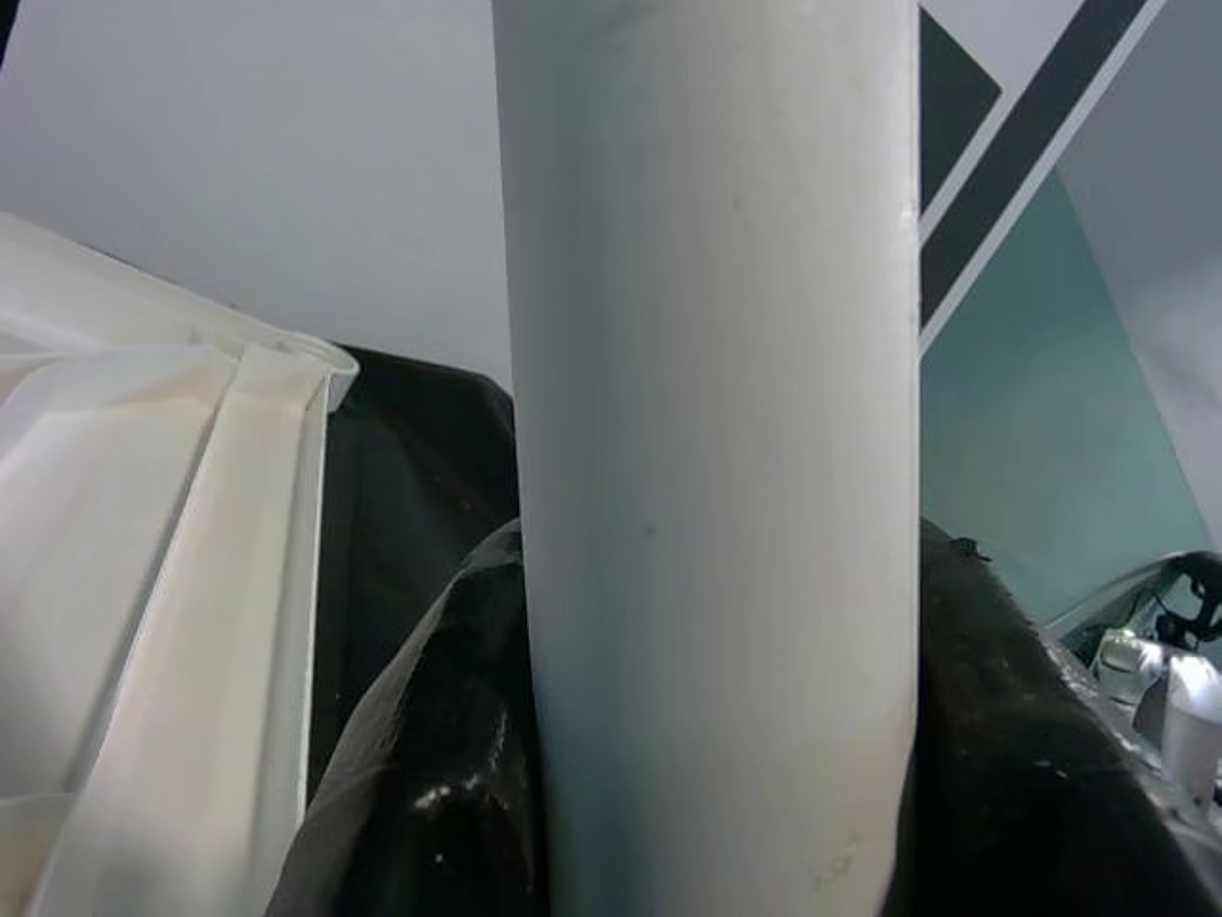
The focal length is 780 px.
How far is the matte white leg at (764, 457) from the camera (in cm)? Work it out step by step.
Actual span ≈ 3.1 cm
Edges: (520, 459), (918, 457)
Span in the image = √((918 - 520)² + (459 - 457)²) = 398 px
Distance = focal length × actual span / span in the image = 780 × 3.1 / 398 = 6.1 cm
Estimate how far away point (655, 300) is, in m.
0.055
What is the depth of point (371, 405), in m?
0.588
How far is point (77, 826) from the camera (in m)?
0.177
